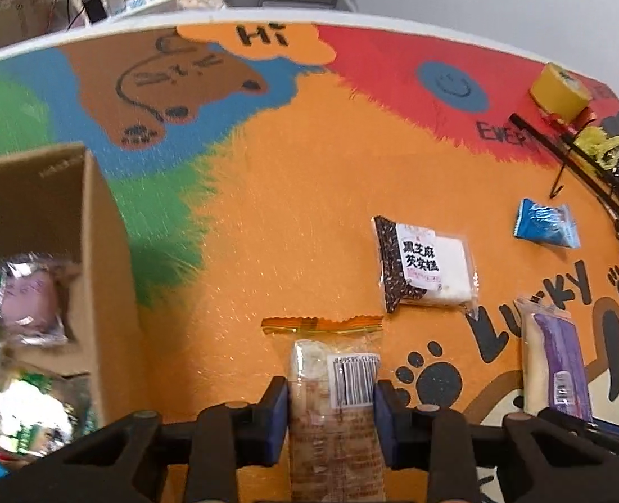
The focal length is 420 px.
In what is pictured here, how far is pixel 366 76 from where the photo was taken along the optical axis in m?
0.410

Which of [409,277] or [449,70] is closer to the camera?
[409,277]

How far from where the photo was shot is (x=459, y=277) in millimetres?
283

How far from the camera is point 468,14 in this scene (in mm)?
1108

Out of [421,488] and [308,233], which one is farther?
[308,233]

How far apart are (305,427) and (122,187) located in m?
0.223

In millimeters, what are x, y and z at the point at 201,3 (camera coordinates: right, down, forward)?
(-237, -540, 773)

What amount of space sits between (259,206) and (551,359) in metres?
0.237

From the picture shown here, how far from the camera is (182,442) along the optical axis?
92 mm

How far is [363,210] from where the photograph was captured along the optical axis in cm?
31.8

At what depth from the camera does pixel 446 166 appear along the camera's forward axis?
0.369m

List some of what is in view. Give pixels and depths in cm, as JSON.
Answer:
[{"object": "box", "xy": [0, 206], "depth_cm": 17.1}]

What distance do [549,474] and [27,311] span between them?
9.42 inches

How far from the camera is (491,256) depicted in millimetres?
329

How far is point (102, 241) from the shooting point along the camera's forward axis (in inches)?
6.61

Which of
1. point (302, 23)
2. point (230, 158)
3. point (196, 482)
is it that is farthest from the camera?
point (302, 23)

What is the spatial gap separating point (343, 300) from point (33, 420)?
20.3 centimetres

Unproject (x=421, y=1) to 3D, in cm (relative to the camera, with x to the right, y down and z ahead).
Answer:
(39.4, -92.9, 130.7)
